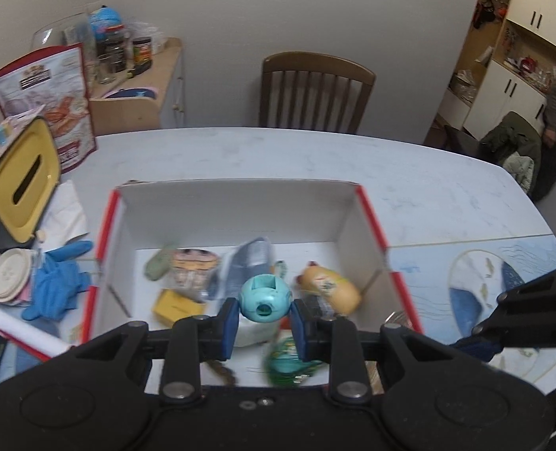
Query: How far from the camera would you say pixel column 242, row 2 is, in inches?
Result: about 30.6 inches
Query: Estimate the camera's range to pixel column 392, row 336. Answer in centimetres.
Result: about 8.4 centimetres
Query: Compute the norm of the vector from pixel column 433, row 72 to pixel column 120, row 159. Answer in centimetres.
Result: about 122.8 centimetres
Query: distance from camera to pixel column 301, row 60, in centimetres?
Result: about 89.3 centimetres
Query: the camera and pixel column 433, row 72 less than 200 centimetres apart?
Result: yes
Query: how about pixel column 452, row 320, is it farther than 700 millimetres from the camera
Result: no
